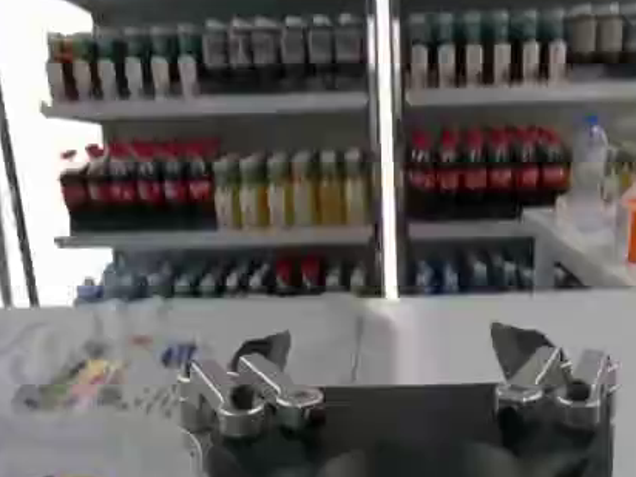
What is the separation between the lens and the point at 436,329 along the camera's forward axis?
559 millimetres

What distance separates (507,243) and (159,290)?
103.7 centimetres

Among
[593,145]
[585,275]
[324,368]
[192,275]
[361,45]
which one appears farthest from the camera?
[192,275]

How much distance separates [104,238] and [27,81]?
1.011m

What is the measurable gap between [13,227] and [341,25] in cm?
167.4

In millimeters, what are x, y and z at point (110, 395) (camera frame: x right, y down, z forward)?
(-183, 141, 482)

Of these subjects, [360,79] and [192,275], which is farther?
[192,275]

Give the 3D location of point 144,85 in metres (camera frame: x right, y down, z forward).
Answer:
(-0.466, -0.415, 1.450)

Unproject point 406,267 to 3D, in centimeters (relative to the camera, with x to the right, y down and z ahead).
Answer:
(23.8, 7.8, 134.4)

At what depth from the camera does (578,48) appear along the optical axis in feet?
4.120

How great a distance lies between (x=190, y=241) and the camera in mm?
1450

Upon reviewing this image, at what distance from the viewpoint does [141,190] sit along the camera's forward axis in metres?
1.467

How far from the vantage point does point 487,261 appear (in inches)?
55.73

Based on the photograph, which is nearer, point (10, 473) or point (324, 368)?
point (10, 473)

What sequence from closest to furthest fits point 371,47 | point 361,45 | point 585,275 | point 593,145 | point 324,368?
point 324,368
point 585,275
point 593,145
point 371,47
point 361,45

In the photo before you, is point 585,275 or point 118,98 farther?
point 118,98

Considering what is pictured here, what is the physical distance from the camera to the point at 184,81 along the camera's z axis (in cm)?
141.5

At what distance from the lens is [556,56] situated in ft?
4.150

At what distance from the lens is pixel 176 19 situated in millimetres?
1743

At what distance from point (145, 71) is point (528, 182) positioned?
3.531 ft

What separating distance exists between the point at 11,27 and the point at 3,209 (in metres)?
0.707

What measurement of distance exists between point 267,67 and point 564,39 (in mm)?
788

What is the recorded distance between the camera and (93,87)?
147.2cm
